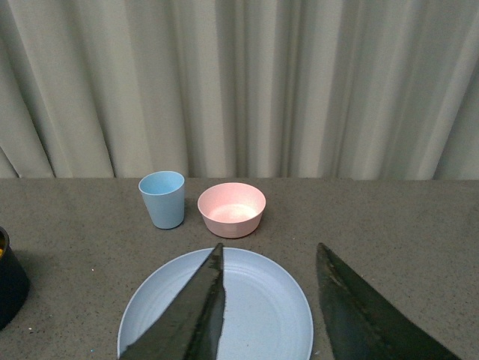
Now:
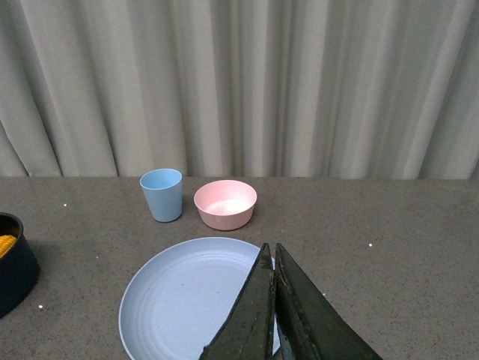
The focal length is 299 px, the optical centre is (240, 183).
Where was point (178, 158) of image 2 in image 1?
[179, 159]
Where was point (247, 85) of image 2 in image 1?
[253, 80]
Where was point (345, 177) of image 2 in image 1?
[356, 177]
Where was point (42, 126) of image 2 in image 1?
[32, 124]
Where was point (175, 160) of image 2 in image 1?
[176, 161]
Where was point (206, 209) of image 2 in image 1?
[210, 215]
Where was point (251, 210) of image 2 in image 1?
[259, 216]
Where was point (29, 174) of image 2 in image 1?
[19, 175]
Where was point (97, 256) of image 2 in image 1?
[93, 269]
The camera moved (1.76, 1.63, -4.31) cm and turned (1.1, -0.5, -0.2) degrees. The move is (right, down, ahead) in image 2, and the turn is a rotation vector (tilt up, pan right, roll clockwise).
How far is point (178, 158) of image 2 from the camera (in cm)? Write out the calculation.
Match in image 1: (179, 159)
Lens distortion: small
Corrected for the turn = (179, 159) rotated by (-1.1, 0.5, 0.2) degrees = (182, 165)
Parallax in y = 165 - 158 = 7 px, too small to triangulate
Depth: about 71.4 cm
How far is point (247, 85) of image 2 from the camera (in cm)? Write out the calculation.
Match in image 1: (253, 80)
Lens distortion: small
Corrected for the turn = (253, 80) rotated by (-1.1, 0.5, 0.2) degrees = (256, 86)
Parallax in x = 256 - 247 = 9 px, too small to triangulate
Depth: about 64.5 cm
